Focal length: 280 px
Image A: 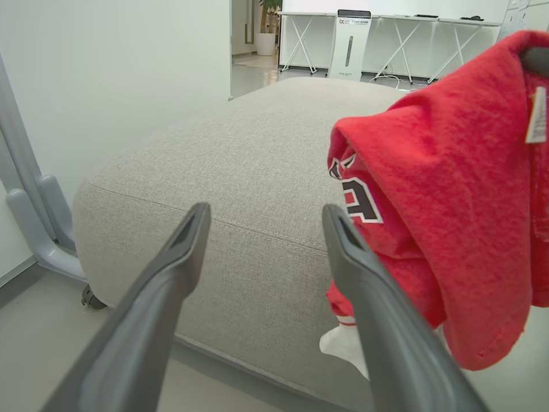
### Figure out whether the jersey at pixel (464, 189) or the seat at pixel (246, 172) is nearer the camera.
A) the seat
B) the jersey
B

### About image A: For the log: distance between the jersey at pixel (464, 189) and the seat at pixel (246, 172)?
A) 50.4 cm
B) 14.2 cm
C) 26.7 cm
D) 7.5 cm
C

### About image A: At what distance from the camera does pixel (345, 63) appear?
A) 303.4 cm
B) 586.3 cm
A

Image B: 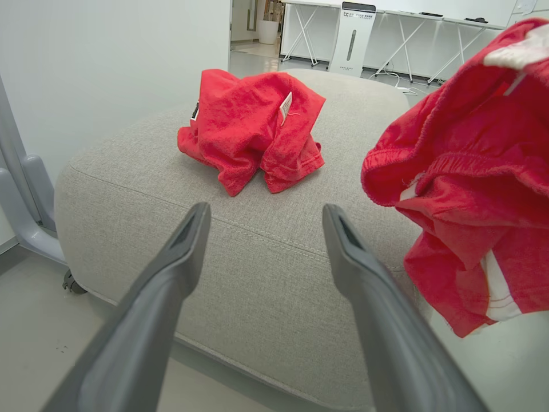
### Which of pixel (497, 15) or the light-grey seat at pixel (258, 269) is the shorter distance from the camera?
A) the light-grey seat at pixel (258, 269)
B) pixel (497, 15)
A

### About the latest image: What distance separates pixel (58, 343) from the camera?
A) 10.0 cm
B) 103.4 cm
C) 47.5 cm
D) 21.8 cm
C

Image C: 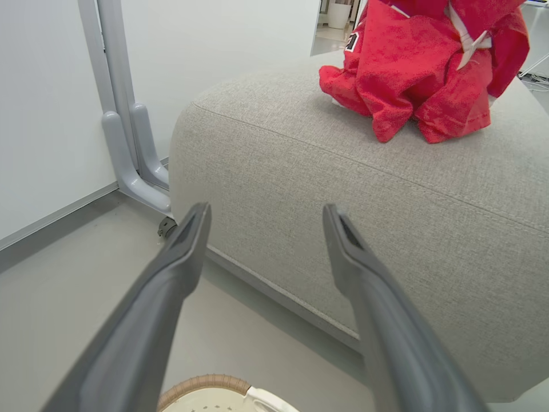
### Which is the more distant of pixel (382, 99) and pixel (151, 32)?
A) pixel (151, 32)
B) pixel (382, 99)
A

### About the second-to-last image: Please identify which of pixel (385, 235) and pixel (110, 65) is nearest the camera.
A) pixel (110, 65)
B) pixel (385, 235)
B

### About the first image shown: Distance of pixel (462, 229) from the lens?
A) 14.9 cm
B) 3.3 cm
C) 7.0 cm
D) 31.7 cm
A

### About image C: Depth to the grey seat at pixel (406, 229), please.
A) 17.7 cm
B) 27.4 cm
B

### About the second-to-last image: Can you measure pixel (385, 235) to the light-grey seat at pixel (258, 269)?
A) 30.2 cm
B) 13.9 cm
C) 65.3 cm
B

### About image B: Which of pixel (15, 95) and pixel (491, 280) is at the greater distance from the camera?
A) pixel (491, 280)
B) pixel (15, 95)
B

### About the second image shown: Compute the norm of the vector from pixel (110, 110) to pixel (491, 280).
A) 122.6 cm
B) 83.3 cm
B

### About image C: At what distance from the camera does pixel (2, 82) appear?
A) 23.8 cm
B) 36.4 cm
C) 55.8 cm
B

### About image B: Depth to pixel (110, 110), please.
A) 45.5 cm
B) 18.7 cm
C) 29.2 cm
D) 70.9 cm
D

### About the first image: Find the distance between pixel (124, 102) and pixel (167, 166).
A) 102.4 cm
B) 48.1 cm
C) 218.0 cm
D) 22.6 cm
B

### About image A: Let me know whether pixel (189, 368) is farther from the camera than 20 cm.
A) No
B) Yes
B

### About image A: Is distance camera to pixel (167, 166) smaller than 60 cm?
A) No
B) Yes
B

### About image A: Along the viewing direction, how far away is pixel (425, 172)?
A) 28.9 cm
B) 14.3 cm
B

